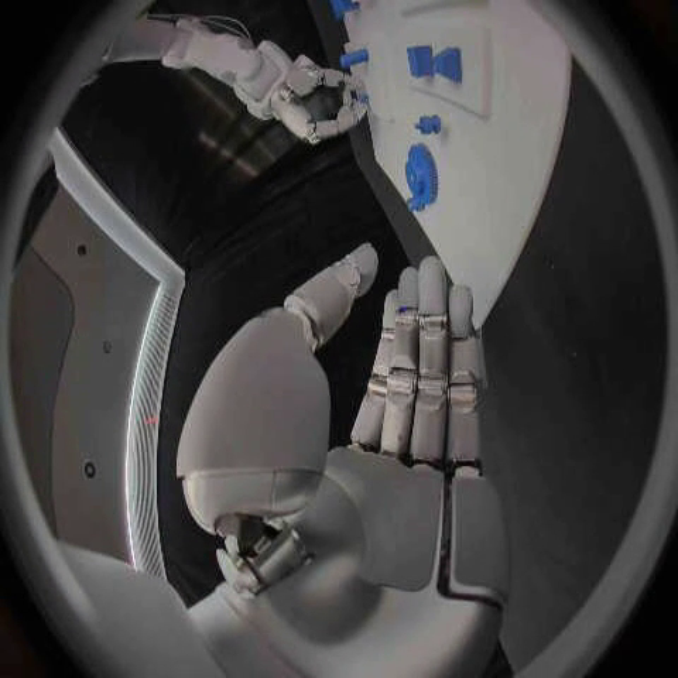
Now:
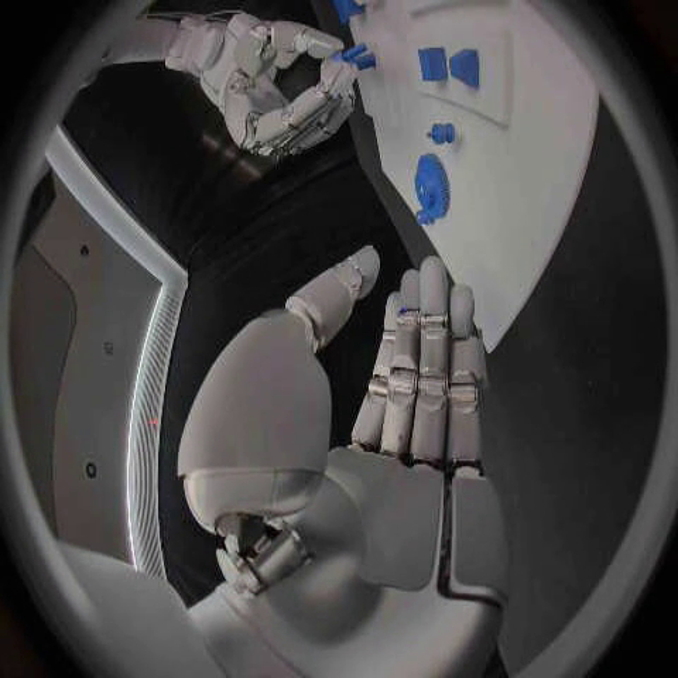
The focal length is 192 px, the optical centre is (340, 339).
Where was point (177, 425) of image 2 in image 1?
[175, 425]
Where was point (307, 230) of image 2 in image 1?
[304, 228]
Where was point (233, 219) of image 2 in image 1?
[230, 218]
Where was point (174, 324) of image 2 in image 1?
[171, 324]
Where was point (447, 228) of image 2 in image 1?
[436, 213]
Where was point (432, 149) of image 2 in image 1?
[421, 139]
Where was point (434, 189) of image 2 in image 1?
[423, 177]
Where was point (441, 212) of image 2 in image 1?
[430, 198]
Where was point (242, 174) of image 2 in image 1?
[239, 173]
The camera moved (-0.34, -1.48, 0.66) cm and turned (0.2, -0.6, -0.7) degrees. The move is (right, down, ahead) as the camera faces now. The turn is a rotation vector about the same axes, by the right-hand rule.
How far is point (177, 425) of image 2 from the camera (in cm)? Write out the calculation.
Match in image 1: (175, 425)
Lens distortion: too large to triangulate
Estimated depth ≈ 97.9 cm
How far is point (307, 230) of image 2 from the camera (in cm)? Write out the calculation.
Match in image 1: (304, 228)
Lens distortion: too large to triangulate
Estimated depth ≈ 112.8 cm
